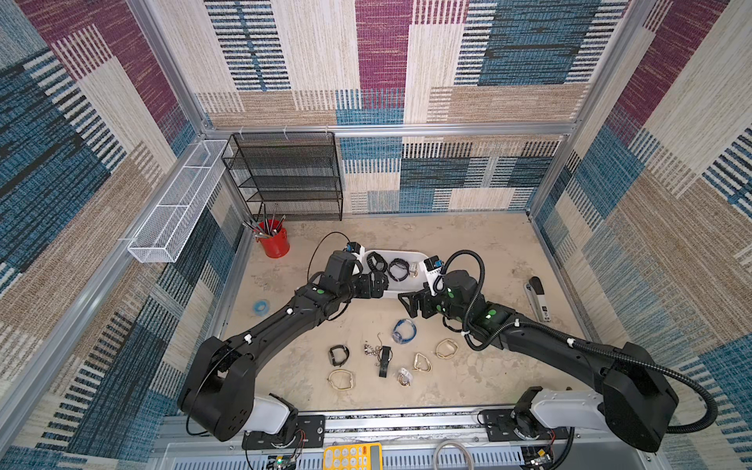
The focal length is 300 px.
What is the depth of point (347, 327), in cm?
93.2
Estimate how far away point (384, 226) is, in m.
1.204
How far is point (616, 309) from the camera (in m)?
0.843
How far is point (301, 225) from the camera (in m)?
1.205
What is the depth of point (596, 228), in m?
0.912
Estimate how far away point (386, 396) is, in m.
0.812
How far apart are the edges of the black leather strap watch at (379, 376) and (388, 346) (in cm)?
8.8
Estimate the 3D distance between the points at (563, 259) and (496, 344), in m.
0.669
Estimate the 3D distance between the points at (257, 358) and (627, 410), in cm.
53.7
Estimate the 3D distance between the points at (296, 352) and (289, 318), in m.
0.394
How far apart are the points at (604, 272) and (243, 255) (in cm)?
122.2
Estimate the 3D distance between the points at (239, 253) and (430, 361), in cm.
83.6
